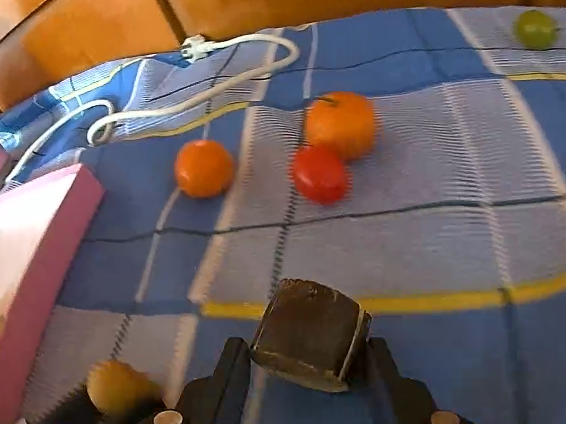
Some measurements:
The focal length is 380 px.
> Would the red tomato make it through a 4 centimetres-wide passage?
yes
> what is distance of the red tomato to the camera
17.6 centimetres
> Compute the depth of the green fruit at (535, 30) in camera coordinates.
21.1 centimetres
